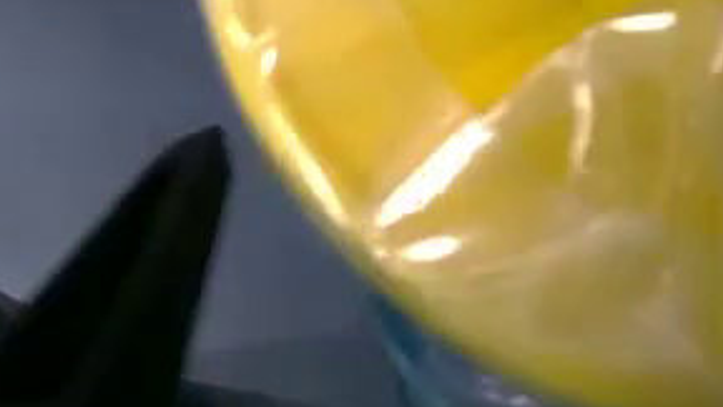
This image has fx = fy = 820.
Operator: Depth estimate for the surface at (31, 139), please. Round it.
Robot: 28 cm
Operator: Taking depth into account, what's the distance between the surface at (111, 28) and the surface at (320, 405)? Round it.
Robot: 15 cm
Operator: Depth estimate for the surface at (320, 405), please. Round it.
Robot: 24 cm
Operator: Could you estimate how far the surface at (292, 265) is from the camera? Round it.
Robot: 26 cm
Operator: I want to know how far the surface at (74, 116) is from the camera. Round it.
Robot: 29 cm
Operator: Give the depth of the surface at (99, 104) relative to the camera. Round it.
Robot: 29 cm
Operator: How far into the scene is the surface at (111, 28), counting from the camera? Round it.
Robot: 30 cm
